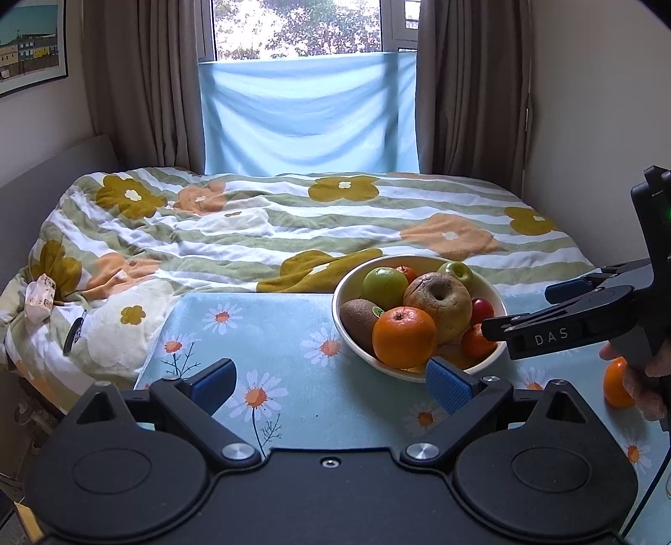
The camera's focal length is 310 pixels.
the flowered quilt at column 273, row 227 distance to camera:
94.2 cm
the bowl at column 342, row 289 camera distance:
35.2 cm
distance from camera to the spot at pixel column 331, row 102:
132.8 cm
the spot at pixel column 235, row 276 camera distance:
75.9 cm
